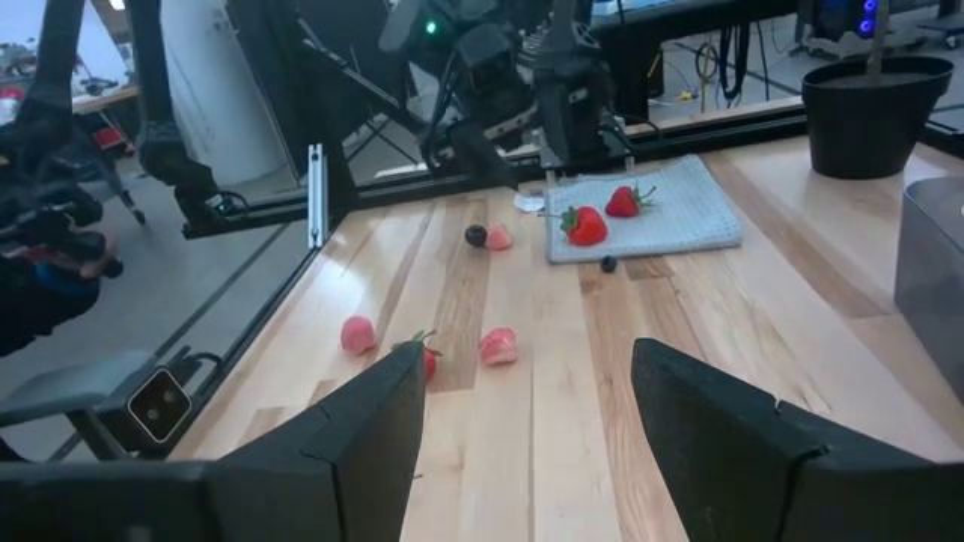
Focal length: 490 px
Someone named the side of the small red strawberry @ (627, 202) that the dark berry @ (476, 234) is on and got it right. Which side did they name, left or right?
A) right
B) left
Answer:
B
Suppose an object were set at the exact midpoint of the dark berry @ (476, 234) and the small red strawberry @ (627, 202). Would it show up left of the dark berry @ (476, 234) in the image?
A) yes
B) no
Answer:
B
